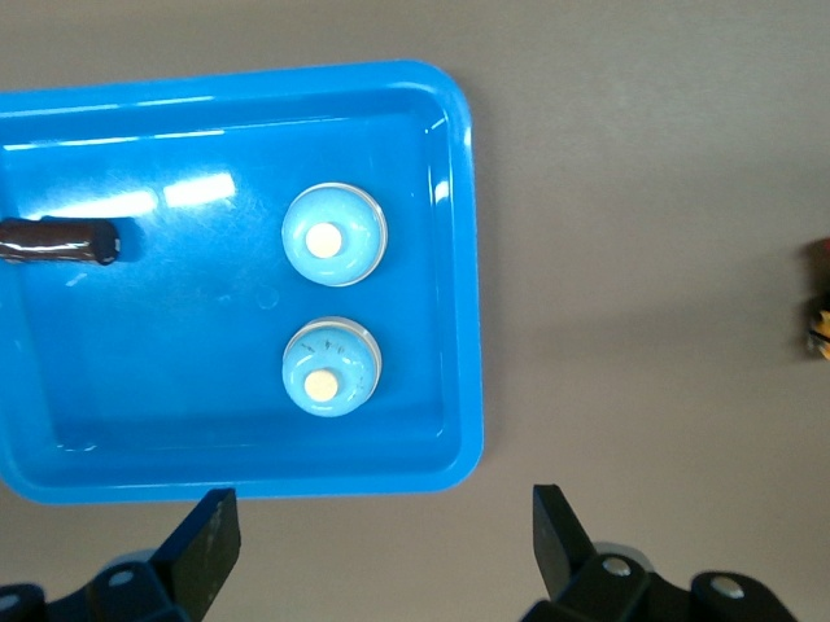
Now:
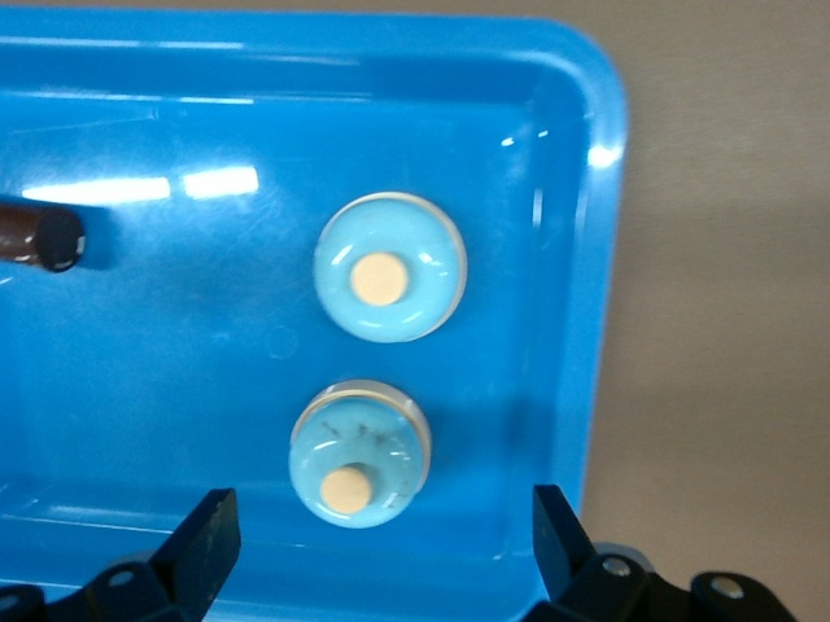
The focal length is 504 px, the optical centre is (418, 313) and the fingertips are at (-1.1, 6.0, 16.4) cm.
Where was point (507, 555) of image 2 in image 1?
[444, 430]
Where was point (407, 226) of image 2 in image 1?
[339, 204]
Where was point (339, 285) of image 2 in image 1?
[300, 249]
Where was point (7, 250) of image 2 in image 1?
[73, 252]
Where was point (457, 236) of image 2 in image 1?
[376, 207]
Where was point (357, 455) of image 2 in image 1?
[325, 362]
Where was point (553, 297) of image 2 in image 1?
[444, 240]
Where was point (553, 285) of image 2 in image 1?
[444, 232]
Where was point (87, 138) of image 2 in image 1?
[104, 169]
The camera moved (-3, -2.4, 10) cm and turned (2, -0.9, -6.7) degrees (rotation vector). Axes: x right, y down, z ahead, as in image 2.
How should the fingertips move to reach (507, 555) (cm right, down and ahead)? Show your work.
Same point in image 1: (444, 430)
Lens distortion: small
With the camera's turn undone = (444, 430) rotated by (-2, 0.9, 6.7) degrees = (437, 451)
Shift in y = 451 - 555 = -104 px
Pixels from centre = 451 - 313 = 138 px
Depth = (focal length × move down - pixels from centre × move ahead) / shift = (504 × (-2.4) - 138 × 10) / (-104) = (-1209.6 - 1380) / (-104) = -2589.6 / (-104) = 24.9 cm
Right of the camera ≈ 4.5 cm
Down from the camera ≈ 12.1 cm
From the fingertips = (right, down, depth) - fingertips = (4.5, 12.1, 24.9) - (-1.1, 6.0, 16.4) = (5.6, 6.1, 8.5) cm
Would closing now pinch that exact spot? no
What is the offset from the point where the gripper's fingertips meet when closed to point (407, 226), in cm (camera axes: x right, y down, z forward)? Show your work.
Same point in image 1: (339, 204)
Lens distortion: small
With the camera's turn undone = (339, 204) rotated by (-2, 0.9, 6.7) degrees = (360, 215)
Shift in x = 360 - 407 = -47 px
Pixels from centre = 360 - 418 = -58 px
Depth = (focal length × move right - pixels from centre × move ahead) / shift = (504 × (-3) - (-58) × 10) / (-47) = (-1512 - (-580)) / (-47) = -932 / (-47) = 19.8 cm
Right of the camera = (x - centre x) × depth / focal length = (407 - 418) × 19.8 / 504 = -0.4 cm
Down from the camera = (y - centre y) × depth / focal length = (226 - 313) × 19.8 / 504 = -3.4 cm
From the fingertips = (right, down, depth) - fingertips = (-0.4, -3.4, 19.8) - (-1.1, 6.0, 16.4) = (0.7, -9.4, 3.4) cm
Would closing now pinch that exact spot? no
